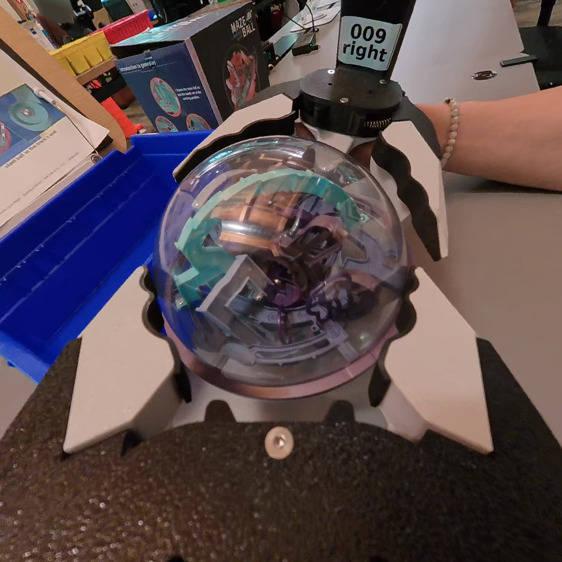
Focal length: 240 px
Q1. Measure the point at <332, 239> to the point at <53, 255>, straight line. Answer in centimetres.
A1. 34cm

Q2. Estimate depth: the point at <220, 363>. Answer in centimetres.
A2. 11cm

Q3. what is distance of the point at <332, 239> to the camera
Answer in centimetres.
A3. 10cm

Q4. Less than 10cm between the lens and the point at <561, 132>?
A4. No

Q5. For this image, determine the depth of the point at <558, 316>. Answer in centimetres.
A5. 18cm

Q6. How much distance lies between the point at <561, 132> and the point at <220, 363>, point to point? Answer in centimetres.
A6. 34cm

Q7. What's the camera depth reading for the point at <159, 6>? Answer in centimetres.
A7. 269cm

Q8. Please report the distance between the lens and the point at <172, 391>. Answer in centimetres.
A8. 7cm

